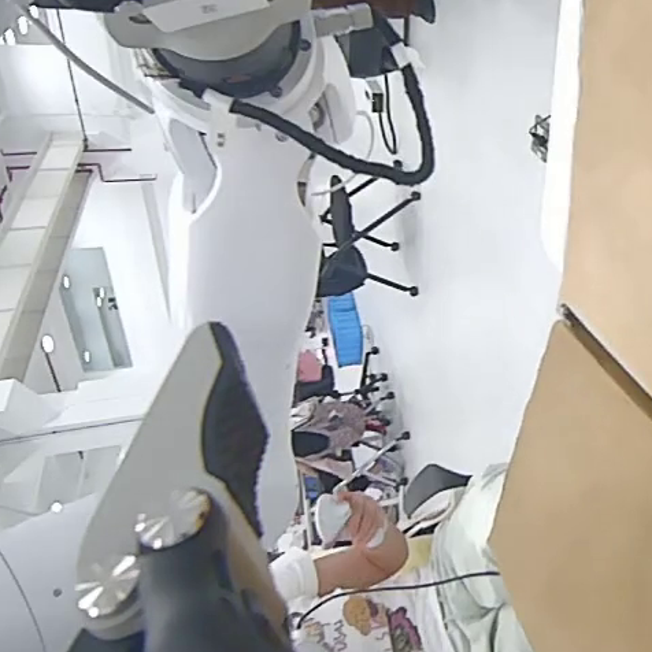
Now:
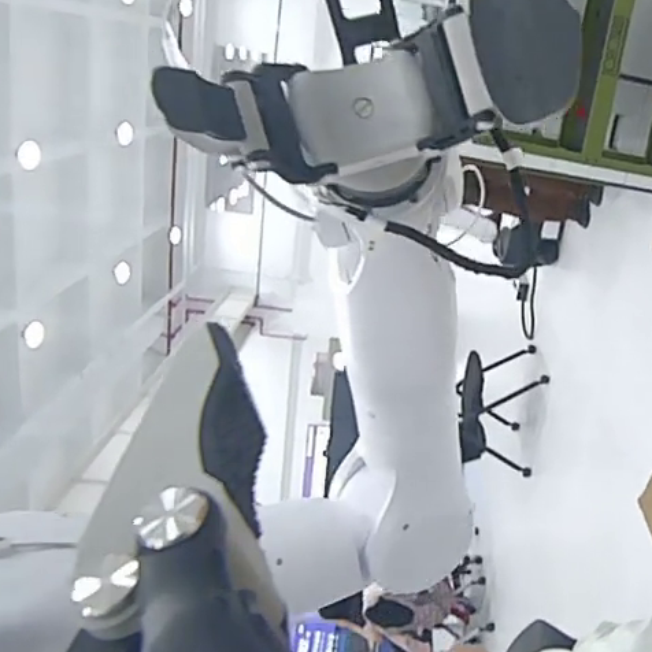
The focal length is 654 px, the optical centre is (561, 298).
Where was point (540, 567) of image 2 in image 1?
[445, 380]
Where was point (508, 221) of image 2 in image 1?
[348, 25]
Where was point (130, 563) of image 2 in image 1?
on the gripper
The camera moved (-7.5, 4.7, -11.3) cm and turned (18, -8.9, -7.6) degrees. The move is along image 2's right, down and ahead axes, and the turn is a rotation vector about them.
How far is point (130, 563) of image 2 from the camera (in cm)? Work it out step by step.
Same point in image 1: it moves with the camera, so can't triangulate
Depth ≈ 7.8 cm
